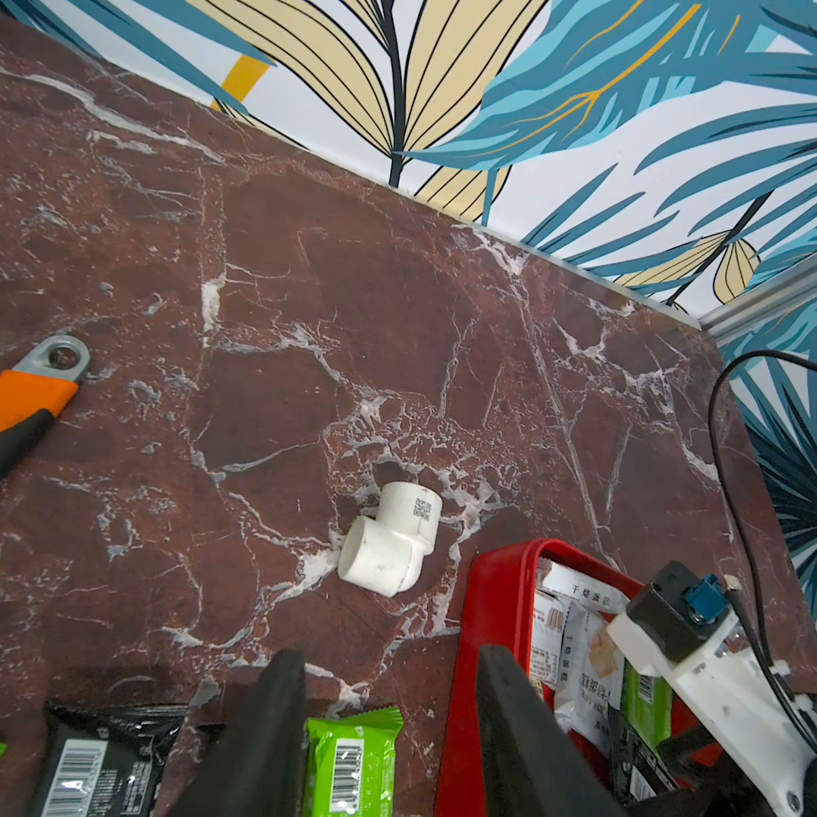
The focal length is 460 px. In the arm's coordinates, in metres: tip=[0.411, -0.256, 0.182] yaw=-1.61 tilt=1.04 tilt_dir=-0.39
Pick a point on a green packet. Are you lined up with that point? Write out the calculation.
Green packet: at (352, 744)
Going straight down, the gripper lands at: (217, 661)
Offset right in the image: about 0.065 m
Offset up in the image: about -0.033 m
Image right, in the arm's axes = (cos(yaw), sin(yaw)) = (cos(-1.61), sin(-1.61)) = (-0.039, -0.999)
Image up, in the arm's axes = (-sin(yaw), cos(yaw)) = (0.999, -0.039)
Move = offset right * image right + offset up * image up = 0.065 * (-0.039, -0.999) + (-0.033) * (0.999, -0.039) = (-0.036, -0.064) m
New position = tip + move = (0.411, -0.256) + (-0.036, -0.064) = (0.375, -0.320) m
Length of the move = sqrt((-0.036)^2 + (-0.064)^2) = 0.073 m
Lined up (within 0.02 m)? 0.073 >= 0.02, so no
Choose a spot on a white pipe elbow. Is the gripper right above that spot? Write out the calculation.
White pipe elbow: at (388, 542)
Going straight down, the gripper lands at: (217, 661)
Offset right in the image: about 0.073 m
Offset up in the image: about 0.054 m
Image right, in the arm's axes = (cos(yaw), sin(yaw)) = (cos(-1.61), sin(-1.61)) = (-0.039, -0.999)
Image up, in the arm's axes = (-sin(yaw), cos(yaw)) = (0.999, -0.039)
Move = offset right * image right + offset up * image up = 0.073 * (-0.039, -0.999) + 0.054 * (0.999, -0.039) = (0.051, -0.075) m
New position = tip + move = (0.411, -0.256) + (0.051, -0.075) = (0.462, -0.331) m
Length of the move = sqrt(0.051^2 + (-0.075)^2) = 0.091 m
Lined up (within 0.02 m)? 0.091 >= 0.02, so no
